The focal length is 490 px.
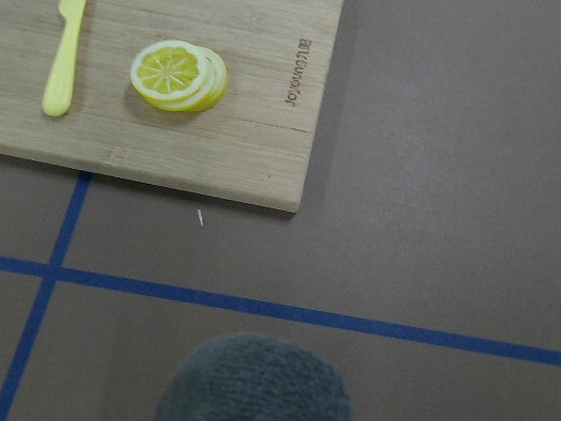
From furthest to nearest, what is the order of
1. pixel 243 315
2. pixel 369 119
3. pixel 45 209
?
pixel 369 119
pixel 45 209
pixel 243 315

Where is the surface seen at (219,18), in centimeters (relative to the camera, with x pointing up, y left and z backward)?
(16.6, 5.3, -43.3)

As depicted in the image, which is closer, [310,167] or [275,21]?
[310,167]

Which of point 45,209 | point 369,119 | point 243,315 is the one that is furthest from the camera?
point 369,119

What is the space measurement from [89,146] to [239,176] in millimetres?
117

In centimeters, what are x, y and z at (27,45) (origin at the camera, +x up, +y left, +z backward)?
(13.7, 21.0, -41.2)

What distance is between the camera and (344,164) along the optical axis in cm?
39.6

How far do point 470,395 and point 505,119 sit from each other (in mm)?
231

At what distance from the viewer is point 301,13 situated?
17.30 inches

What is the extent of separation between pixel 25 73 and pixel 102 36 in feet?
0.23

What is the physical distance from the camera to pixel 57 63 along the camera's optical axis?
0.40 meters

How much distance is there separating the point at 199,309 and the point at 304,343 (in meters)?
0.08

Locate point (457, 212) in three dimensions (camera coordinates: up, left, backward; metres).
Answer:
(-0.001, -0.138, -0.383)

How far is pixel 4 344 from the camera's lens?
13.03 inches

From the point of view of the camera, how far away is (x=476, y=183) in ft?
1.29

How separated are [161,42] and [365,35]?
7.10 inches

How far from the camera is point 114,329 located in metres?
0.34

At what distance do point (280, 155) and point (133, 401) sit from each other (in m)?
0.20

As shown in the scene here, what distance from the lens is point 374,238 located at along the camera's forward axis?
0.37 meters

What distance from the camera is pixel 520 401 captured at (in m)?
0.33

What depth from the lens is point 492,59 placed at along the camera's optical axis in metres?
0.45

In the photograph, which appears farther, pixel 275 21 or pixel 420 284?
pixel 275 21

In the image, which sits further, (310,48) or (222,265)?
(310,48)
